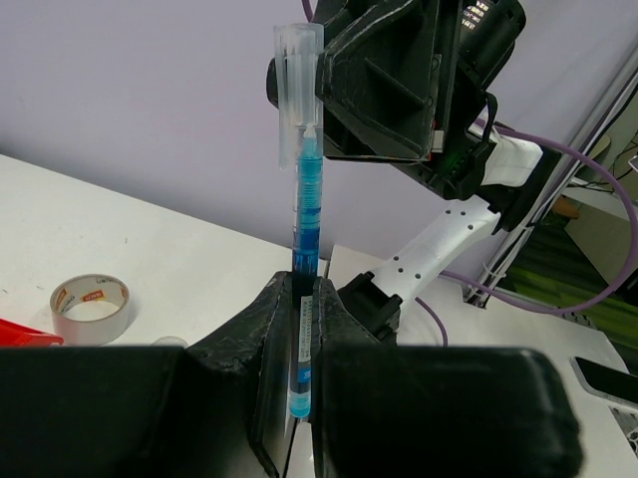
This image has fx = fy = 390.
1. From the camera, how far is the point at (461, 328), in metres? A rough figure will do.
Around 0.71 metres
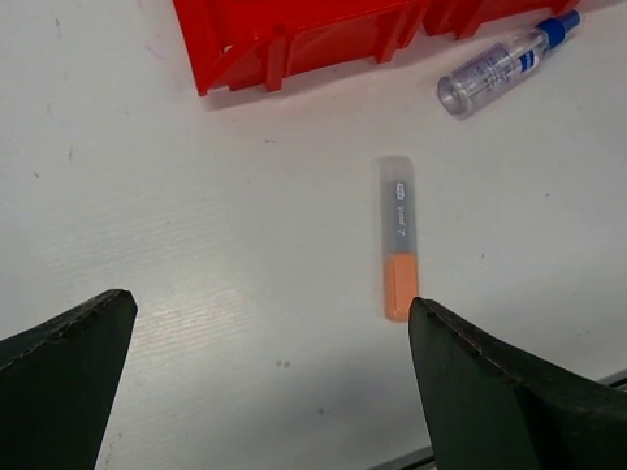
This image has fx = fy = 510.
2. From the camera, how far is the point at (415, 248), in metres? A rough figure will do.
Around 0.37 metres
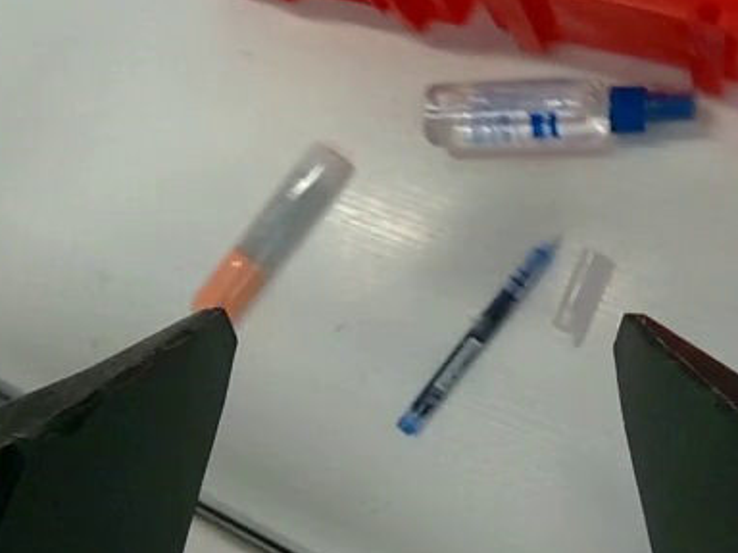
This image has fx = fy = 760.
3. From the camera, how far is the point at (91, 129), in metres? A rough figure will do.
Around 0.50 metres
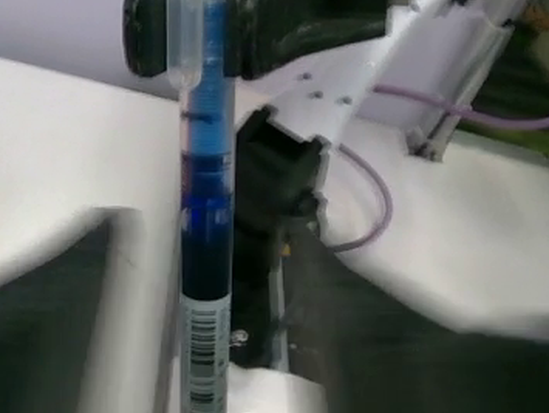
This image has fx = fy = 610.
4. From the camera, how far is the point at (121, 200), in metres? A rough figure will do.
Around 0.56 metres
